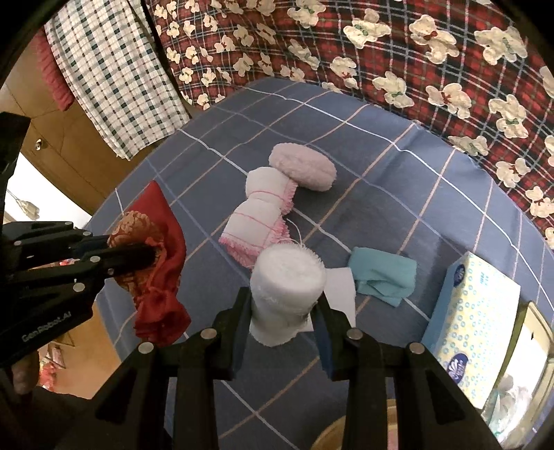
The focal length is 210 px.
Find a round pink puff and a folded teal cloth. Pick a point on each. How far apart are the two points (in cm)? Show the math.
Round pink puff: at (303, 166), depth ≈ 19.4 cm
Folded teal cloth: at (381, 277), depth ≈ 18.1 cm
Offset across the image ≈ 12.8 cm
Depth offset = 19.4 - 18.1 = 1.3 cm
Straight-line distance = √(offset across the image² + depth offset²) = √(12.8² + 1.3²) = 12.9 cm
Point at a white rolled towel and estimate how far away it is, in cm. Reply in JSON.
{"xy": [287, 287], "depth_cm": 8.9}
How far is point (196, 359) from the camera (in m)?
0.061
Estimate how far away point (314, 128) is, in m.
0.297
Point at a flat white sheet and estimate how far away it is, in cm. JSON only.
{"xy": [341, 289], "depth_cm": 16.7}
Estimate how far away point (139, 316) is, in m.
0.096
